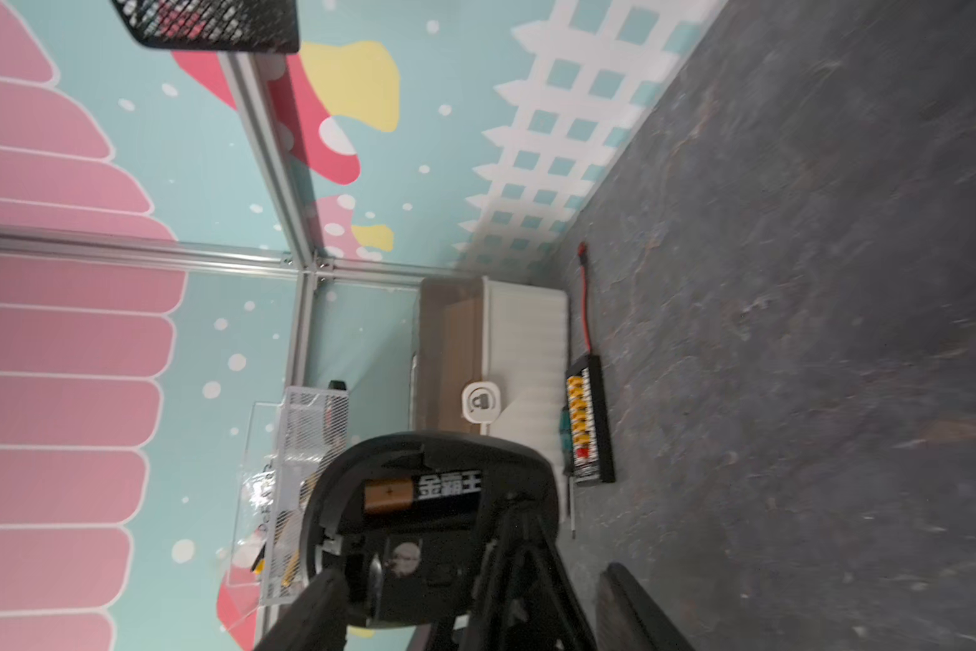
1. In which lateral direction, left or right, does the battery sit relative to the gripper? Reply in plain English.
Easy: left.
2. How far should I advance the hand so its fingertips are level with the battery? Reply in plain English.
1.7 inches from the fingertips.
